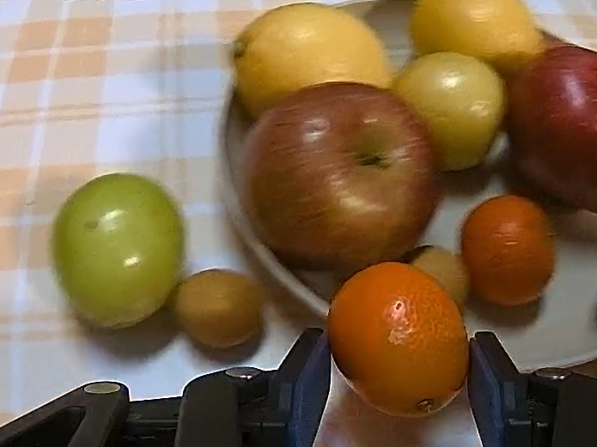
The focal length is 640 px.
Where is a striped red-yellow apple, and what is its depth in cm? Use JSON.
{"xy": [342, 174], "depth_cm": 18.3}
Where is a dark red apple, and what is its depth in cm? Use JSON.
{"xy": [583, 127], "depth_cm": 22.2}
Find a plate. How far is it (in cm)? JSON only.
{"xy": [588, 307], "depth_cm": 23.1}
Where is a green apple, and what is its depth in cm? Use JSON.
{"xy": [118, 246], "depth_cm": 17.6}
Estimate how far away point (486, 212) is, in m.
0.215
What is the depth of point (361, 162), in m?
0.189
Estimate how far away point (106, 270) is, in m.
0.173
